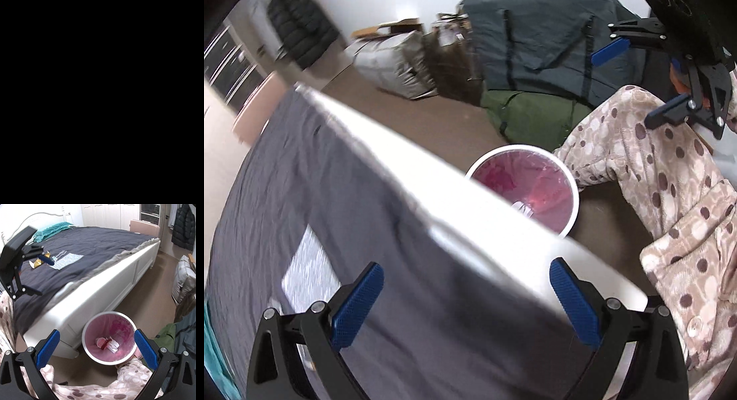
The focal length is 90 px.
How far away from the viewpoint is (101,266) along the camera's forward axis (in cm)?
34.1

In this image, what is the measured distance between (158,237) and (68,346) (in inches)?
61.43

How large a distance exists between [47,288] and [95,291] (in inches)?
6.45

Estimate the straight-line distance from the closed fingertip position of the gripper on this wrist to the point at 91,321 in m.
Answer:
0.322

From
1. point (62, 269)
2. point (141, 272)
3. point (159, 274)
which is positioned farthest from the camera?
point (159, 274)

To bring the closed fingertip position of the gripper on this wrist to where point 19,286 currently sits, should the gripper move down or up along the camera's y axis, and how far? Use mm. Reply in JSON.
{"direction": "up", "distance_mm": 76}

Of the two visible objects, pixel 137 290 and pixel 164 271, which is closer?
pixel 137 290

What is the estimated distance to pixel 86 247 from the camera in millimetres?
513

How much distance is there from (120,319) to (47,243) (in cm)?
115.2

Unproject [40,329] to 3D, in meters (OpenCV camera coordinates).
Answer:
(-0.166, 0.079, 0.220)

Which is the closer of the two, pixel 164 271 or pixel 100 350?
pixel 100 350

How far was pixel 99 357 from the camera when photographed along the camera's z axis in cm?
38.8

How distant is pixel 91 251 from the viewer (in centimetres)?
45.8

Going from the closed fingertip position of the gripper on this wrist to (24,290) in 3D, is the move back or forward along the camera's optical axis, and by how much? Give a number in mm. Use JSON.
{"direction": "forward", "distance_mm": 23}

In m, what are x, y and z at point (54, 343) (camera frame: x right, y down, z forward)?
(-0.047, 0.045, 0.087)

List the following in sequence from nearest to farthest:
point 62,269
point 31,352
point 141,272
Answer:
point 31,352 → point 62,269 → point 141,272

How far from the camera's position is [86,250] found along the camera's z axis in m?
0.481

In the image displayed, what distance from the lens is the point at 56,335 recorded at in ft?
0.311

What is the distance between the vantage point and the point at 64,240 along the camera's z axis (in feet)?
2.511

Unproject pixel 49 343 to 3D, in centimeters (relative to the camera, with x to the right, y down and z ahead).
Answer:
(-4.7, 4.0, 7.5)

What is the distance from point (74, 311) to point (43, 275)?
0.279m

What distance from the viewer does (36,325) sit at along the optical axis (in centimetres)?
22.7

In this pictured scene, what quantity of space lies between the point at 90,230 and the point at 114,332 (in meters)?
1.321

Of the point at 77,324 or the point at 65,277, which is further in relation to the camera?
the point at 77,324

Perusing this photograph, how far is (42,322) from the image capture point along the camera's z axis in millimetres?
233

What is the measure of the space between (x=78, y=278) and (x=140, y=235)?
0.978 m

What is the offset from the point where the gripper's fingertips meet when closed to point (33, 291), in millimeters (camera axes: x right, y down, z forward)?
(-142, -65, 42)
